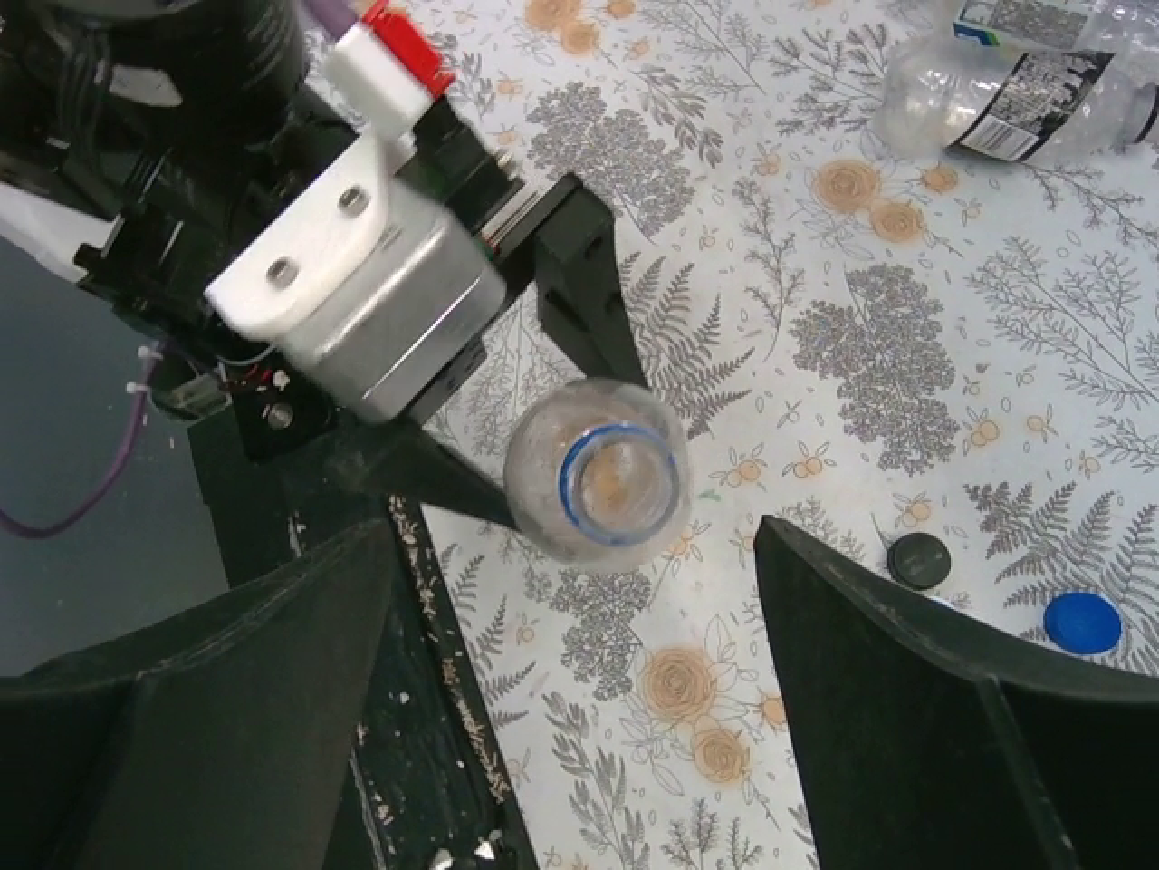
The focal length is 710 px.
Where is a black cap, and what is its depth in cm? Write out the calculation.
Position in the image: (919, 557)
Edge pixels: (888, 561), (949, 561)
Size in pixels = 949 - 888 = 61 px
Actual size ≈ 3.0 cm
Distance = focal length * actual size / size in pixels = 710 * 3.0 / 61 = 34.9 cm
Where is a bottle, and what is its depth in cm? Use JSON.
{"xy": [598, 484], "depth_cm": 18.7}
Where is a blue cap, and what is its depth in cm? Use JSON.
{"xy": [1080, 620], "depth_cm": 34.7}
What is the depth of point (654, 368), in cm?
44.9
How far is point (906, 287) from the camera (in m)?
0.426
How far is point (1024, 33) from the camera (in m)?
0.409
